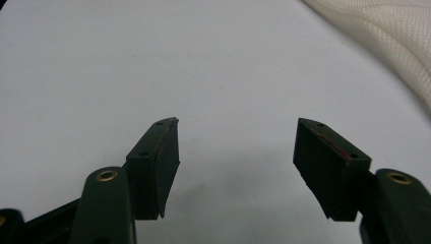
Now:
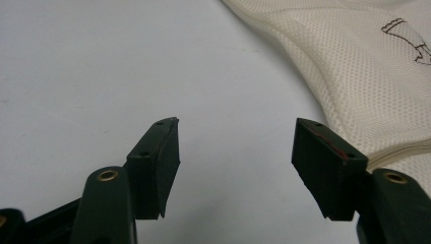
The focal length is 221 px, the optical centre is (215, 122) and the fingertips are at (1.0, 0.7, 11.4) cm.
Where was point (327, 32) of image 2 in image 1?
[427, 23]
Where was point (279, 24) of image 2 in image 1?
[372, 17]
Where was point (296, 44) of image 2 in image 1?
[390, 35]
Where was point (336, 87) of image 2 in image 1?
out of view
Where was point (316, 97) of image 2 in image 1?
[415, 89]
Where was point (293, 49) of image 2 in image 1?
[387, 40]
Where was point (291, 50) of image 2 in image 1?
[384, 41]
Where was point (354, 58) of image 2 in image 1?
out of view
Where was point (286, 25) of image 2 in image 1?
[380, 18]
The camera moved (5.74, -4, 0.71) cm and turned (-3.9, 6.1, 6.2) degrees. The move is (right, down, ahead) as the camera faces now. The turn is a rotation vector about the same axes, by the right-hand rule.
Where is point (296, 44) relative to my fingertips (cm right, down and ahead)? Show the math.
Same point in image 1: (390, 35)
Lens distortion: small
Corrected for the turn = (390, 35) rotated by (3.9, -6.1, -6.2) degrees = (349, 8)
Parallax in x = 349 − 296 = 53 px
Pixels from centre = 349 − 215 = 134 px
Depth = (focal length × move right − pixels from centre × move ahead) / parallax = (221 × 5.74 − 134 × 0.71) / 53 = (1268.54 − 95.14) / 53 = 1173.4 / 53 = 22.1 cm
Right of the camera = (x − centre x) × depth / focal length = (296 − 215) × 22.1 / 221 = 8.1 cm
Down from the camera = (y − centre y) × depth / focal length = (44 − 122) × 22.1 / 221 = -7.8 cm
From the fingertips = (right, down, depth) − fingertips = (8.1, -7.8, 22.1) − (1.0, 0.7, 11.4) = (7.1, -8.5, 10.7) cm
Between the fingers? no
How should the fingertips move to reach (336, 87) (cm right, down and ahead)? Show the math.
Same point in image 1: out of view, so can't triangulate
Depth ≈ 20.4 cm
Right of the camera = (x − centre x) × depth / focal length = (336 − 215) × 20.4 / 221 = 11.2 cm
Down from the camera = (y − centre y) × depth / focal length = (87 − 122) × 20.4 / 221 = -3.2 cm
From the fingertips = (right, down, depth) − fingertips = (11.2, -3.2, 20.4) − (1.0, 0.7, 11.4) = (10.2, -3.9, 9.0) cm
Between the fingers? no
